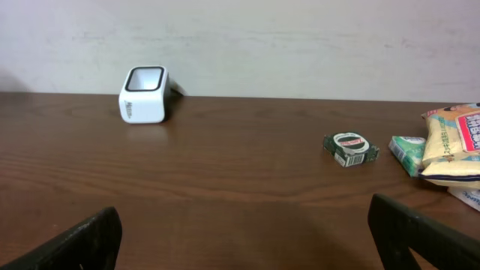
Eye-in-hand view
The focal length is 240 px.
In terms of width, is the small green box at 352,150 larger than 4.1 centimeters?
[A] Yes
[B] No
[A] Yes
Could you check if the small green box at 352,150 is to the left or right of the yellow snack bag at 451,160 in this image?
[A] right
[B] left
[B] left
For the yellow snack bag at 451,160 to reach the location of the green packet at 407,146, what distances along the camera's left/right, up/down and forward/back are needed? Round it.
left by 0 centimeters / up by 1 centimeter / forward by 8 centimeters
